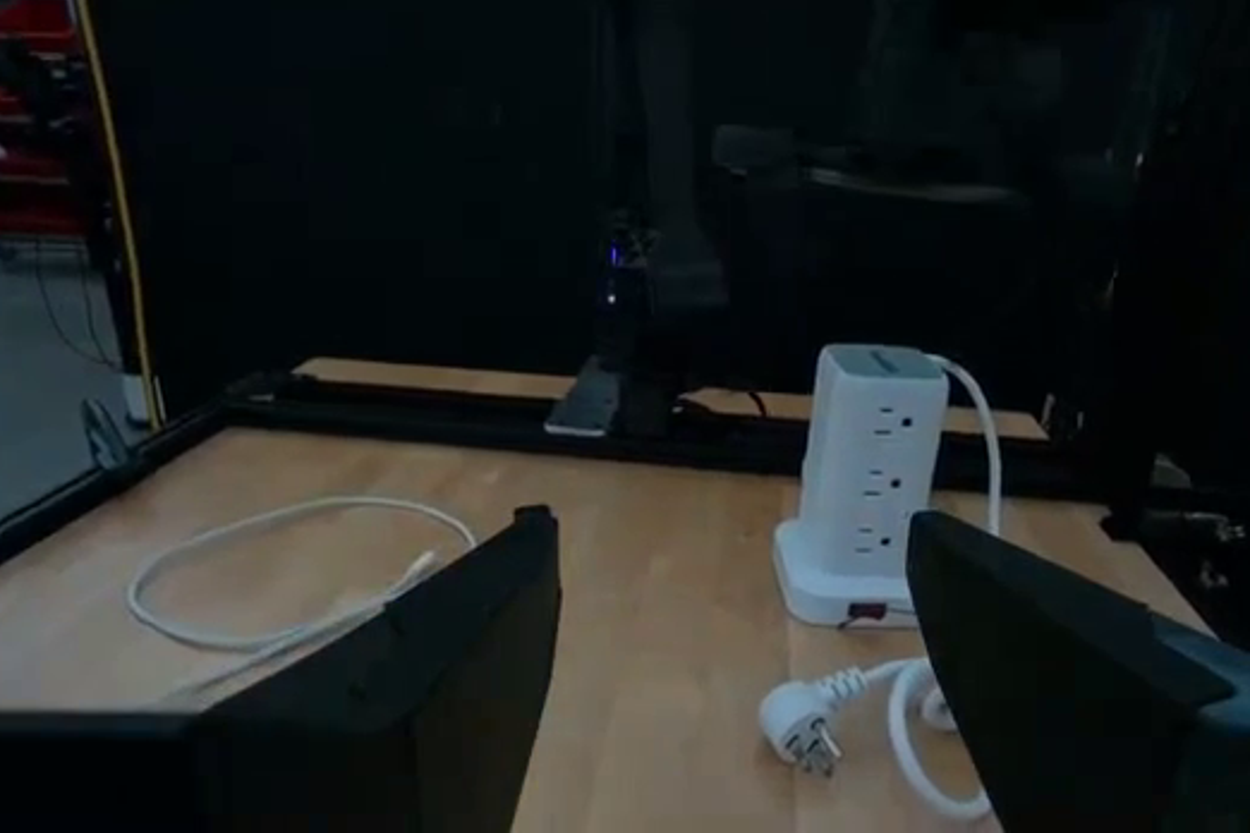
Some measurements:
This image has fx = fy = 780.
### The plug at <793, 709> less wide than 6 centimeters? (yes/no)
Yes.

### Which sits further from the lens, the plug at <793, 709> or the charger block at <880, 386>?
My answer is the charger block.

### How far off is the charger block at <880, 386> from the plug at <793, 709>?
Approximately 16.7 centimeters.

